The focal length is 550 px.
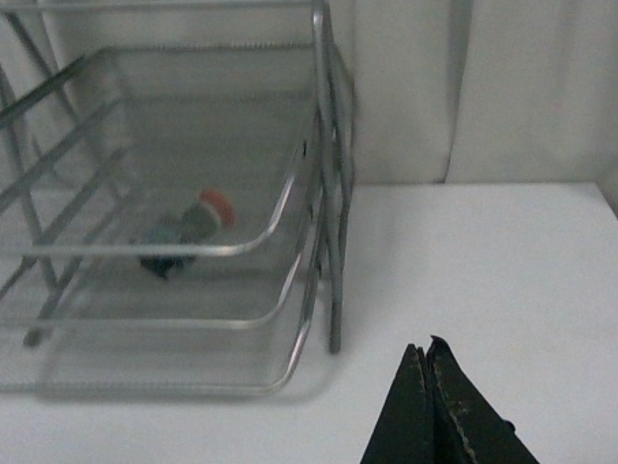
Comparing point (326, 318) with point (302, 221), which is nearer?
point (302, 221)

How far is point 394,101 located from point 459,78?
0.242 ft

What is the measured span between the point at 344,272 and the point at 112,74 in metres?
0.332

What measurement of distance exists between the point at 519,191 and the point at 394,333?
0.275 m

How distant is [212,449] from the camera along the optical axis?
1.342 ft

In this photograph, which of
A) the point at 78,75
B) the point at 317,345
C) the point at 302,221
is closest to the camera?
the point at 302,221

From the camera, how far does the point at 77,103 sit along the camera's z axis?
612mm

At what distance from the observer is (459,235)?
0.582 m

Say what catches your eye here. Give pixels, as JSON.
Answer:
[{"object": "button", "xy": [190, 228]}]

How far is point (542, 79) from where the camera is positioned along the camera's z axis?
0.562 m

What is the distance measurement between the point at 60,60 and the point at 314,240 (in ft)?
1.120

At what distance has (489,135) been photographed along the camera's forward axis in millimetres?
611

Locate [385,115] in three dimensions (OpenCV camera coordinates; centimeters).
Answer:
(8.7, -13.3, 61.3)

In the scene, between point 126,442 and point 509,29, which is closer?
point 126,442

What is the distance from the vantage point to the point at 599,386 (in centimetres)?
41.4

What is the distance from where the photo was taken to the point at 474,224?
1.954 feet

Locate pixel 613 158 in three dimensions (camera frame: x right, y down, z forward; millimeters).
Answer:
(360, -87, 612)

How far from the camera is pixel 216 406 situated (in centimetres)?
44.0
